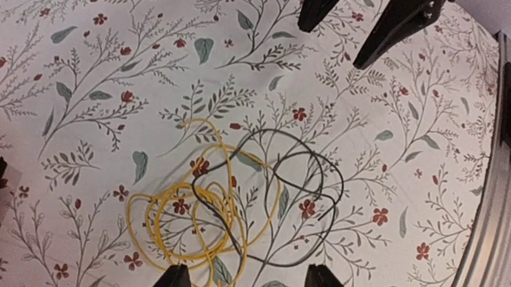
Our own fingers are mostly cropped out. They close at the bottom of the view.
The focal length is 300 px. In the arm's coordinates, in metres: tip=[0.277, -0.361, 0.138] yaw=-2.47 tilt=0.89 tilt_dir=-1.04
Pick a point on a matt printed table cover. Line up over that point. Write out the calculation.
Matt printed table cover: pixel (125, 33)
Spot straight below the gripper: (219, 266)
Gap right in the picture: about -0.107 m
Gap up in the picture: about 0.215 m
Picture right, in the arm's axes = (cos(yaw), sin(yaw)) = (cos(-2.47), sin(-2.47)) = (-0.783, -0.622)
Picture up, in the arm's axes = (-sin(yaw), cos(yaw)) = (0.622, -0.783)
Move = gap right * picture right + gap up * picture up = -0.107 * (-0.783, -0.622) + 0.215 * (0.622, -0.783) = (0.218, -0.102) m
Target = tip + move = (0.277, -0.361) + (0.218, -0.102) = (0.495, -0.463) m
Length of the move = sqrt(0.218^2 + (-0.102)^2) = 0.241 m
Lined up before the move (within 0.02 m)? 0.241 >= 0.02, so no
